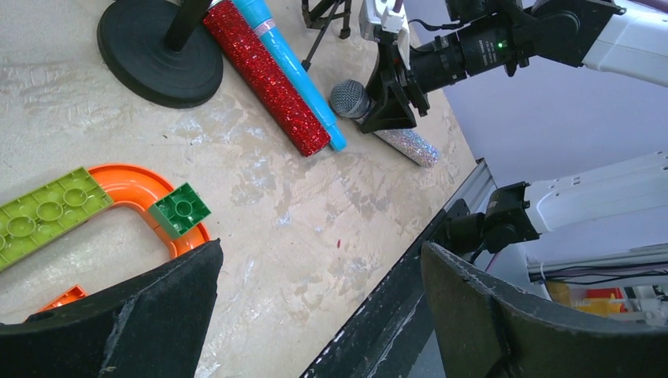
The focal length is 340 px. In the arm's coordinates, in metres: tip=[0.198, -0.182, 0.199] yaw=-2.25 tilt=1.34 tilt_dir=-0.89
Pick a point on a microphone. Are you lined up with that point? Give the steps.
Microphone: pixel (351, 102)
Spot straight below the gripper: (175, 290)
Error right in the image ≈ 0.170 m
Error up in the image ≈ 0.258 m
Image right, in the arm's axes = (cos(yaw), sin(yaw)) = (cos(-2.25), sin(-2.25)) = (-0.628, -0.778)
Image up, in the arm's axes = (-sin(yaw), cos(yaw)) = (0.778, -0.628)
Move = error right × image right + error up × image up = 0.170 × (-0.628, -0.778) + 0.258 × (0.778, -0.628) = (0.094, -0.294) m
New position = tip + move = (0.198, -0.182) + (0.094, -0.294) = (0.292, -0.476) m
Distance to move = √(0.094² + (-0.294)²) = 0.309 m
Lined up (within 0.02 m)? 0.309 ≥ 0.02, so no
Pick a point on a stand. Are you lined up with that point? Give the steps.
Stand: pixel (156, 43)
Spot straight below the gripper: (175, 290)
Error right in the image ≈ -0.064 m
Error up in the image ≈ 0.210 m
Image right, in the arm's axes = (cos(yaw), sin(yaw)) = (cos(-2.25), sin(-2.25)) = (-0.628, -0.778)
Image up, in the arm's axes = (-sin(yaw), cos(yaw)) = (0.778, -0.628)
Move = error right × image right + error up × image up = -0.064 × (-0.628, -0.778) + 0.210 × (0.778, -0.628) = (0.204, -0.082) m
New position = tip + move = (0.198, -0.182) + (0.204, -0.082) = (0.402, -0.264) m
Distance to move = √(0.204² + (-0.082)²) = 0.220 m
Lined up (within 0.02 m)? 0.220 ≥ 0.02, so no
